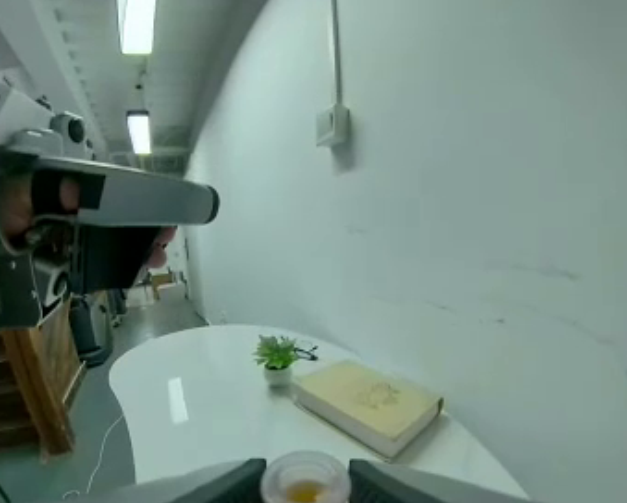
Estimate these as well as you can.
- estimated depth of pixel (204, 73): 90 inches.
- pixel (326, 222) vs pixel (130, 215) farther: Pixel (326, 222).
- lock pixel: Lock not visible.
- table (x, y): (193, 381)
